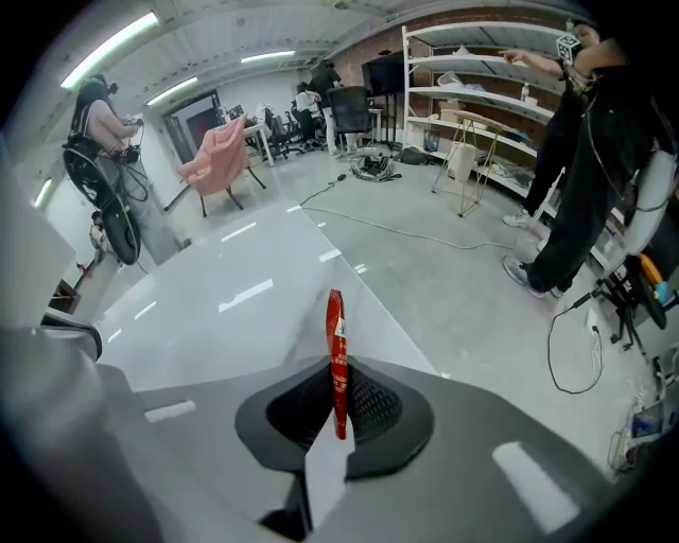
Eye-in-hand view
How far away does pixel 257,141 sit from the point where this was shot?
approx. 257.2 centimetres
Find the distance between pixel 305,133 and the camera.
approx. 271.2 centimetres
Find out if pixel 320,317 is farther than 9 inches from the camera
no
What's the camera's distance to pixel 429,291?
approx. 62.3 centimetres
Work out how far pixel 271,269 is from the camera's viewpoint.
approx. 18.1 centimetres
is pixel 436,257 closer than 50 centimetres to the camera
no
